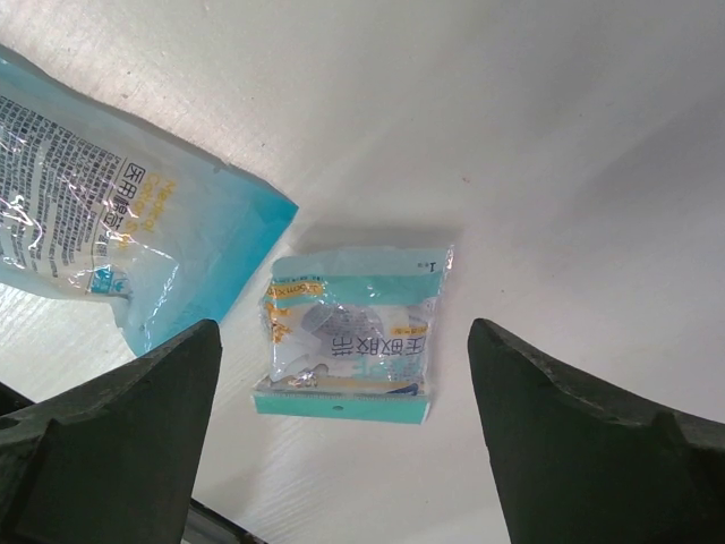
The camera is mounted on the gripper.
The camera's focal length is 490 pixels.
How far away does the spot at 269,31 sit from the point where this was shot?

About 143 mm from the camera.

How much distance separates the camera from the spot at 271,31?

Maybe 143 mm.

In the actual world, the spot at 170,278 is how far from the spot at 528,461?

It's about 133 mm.

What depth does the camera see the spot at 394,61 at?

The spot at 394,61 sits about 146 mm away.

